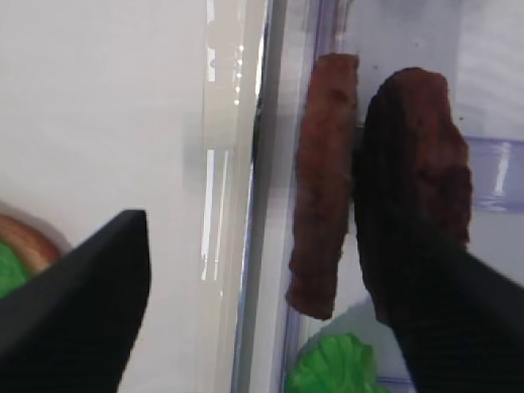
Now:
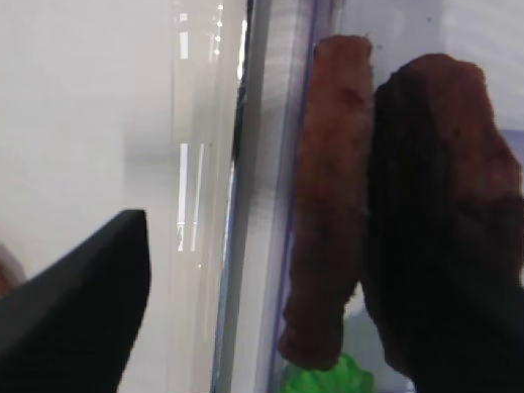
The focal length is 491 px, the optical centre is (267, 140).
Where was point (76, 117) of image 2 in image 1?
[124, 125]
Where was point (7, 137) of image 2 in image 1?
[69, 142]
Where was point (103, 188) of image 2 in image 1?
[144, 185]
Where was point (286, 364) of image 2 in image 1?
[299, 346]
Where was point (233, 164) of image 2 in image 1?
[253, 162]
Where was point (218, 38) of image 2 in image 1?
[240, 62]
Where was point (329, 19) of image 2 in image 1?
[332, 43]
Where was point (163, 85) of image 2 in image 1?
[195, 99]
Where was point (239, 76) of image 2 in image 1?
[257, 92]
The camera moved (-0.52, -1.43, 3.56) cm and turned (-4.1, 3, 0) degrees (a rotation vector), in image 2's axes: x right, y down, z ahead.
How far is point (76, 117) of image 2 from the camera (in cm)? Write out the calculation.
Same point in image 1: (124, 125)
Lens distortion: small
With the camera's turn undone = (124, 125) rotated by (4.1, -3, 0) degrees = (95, 89)
Parallax in y = 89 - 117 = -28 px
Pixels from centre = 89 - 140 = -51 px
Depth = (focal length · move down - pixels from centre · move ahead) / parallax = (491 · (-1.43) - (-51) · 3.56) / (-28) = (-702.13 - (-181.56)) / (-28) = -520.57 / (-28) = 18.6 cm
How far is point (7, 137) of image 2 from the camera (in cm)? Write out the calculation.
Same point in image 1: (69, 142)
Lens distortion: small
With the camera's turn undone = (69, 142) rotated by (4.1, -3, 0) degrees = (38, 106)
Parallax in x = 38 - 7 = 31 px
Pixels from centre = 38 - 267 = -229 px
Depth = (focal length · move right - pixels from centre · move ahead) / parallax = (491 · (-0.52) - (-229) · 3.56) / 31 = (-255.32 - (-815.24)) / 31 = 559.92 / 31 = 18.1 cm
